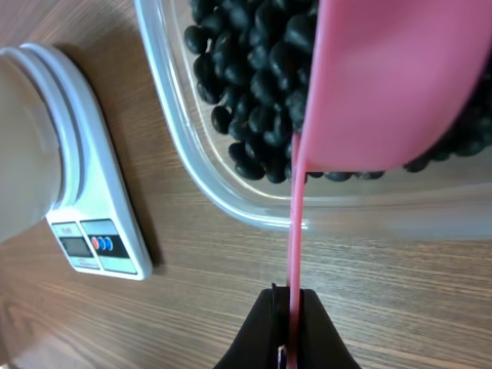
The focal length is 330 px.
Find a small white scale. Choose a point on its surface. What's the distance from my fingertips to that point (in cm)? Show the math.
Where the fingertips would meet: pixel (289, 306), depth ≈ 9.5 cm
Small white scale: pixel (91, 220), depth ≈ 29.8 cm
Ahead = object depth - fingertip depth = 29.8 - 9.5 = 20.3 cm
Right of the fingertips ≈ -17.8 cm
Down from the fingertips ≈ -0.1 cm
Total distance = sqrt(ahead^2 + right^2 + down^2) = sqrt(20.3^2 + (-17.8)^2 + (-0.1)^2) = 27.0 cm
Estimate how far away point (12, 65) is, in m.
0.244
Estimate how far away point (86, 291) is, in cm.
41.7
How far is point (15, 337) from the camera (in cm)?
75.1
